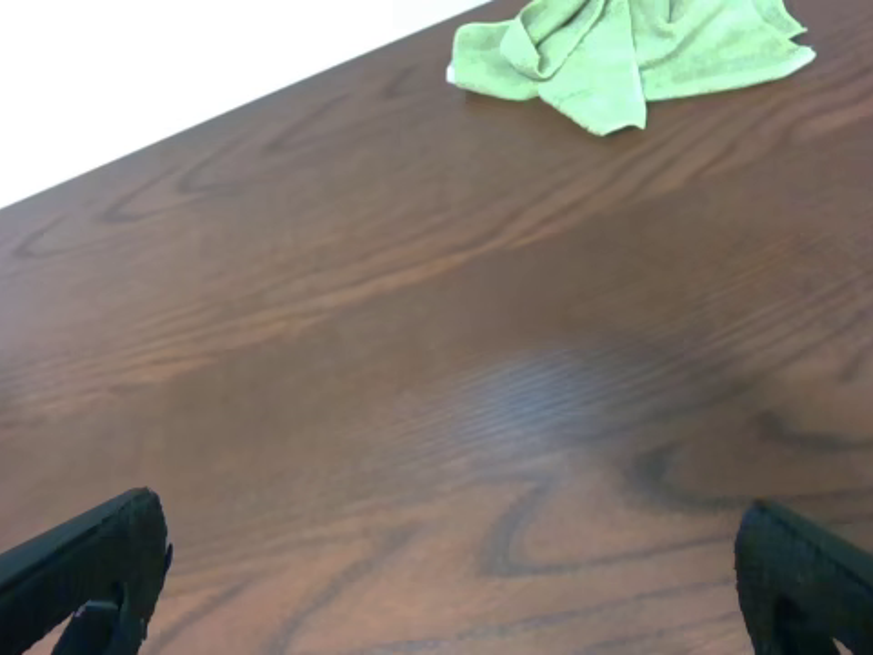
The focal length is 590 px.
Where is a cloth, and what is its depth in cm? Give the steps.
Position in the image: (602, 55)
Edges: (451, 67), (802, 67)
Size in the image = 802 - 451 = 351 px
Physical size ~ 29.0 cm
Depth = focal length * physical size / size in the image = 590 * 29.0 / 351 = 48.7 cm
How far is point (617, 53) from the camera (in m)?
0.483
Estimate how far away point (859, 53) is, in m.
0.452
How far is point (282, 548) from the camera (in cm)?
37.1
